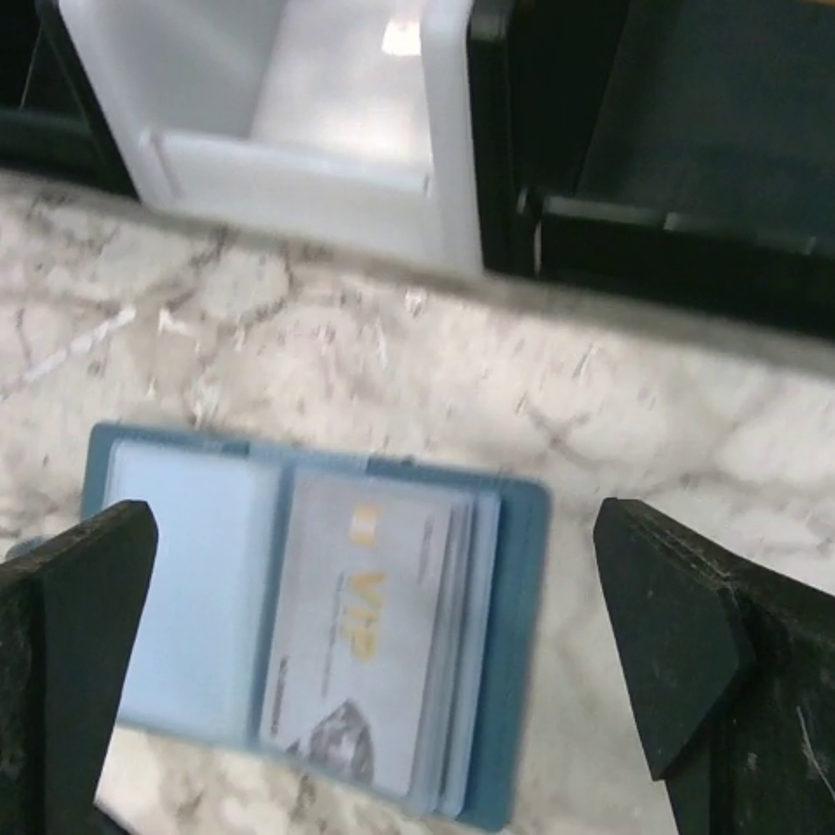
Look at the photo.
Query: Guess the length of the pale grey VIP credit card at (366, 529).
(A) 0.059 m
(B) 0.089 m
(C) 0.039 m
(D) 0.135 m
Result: (B)
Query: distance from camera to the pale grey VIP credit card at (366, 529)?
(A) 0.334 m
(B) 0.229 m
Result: (B)
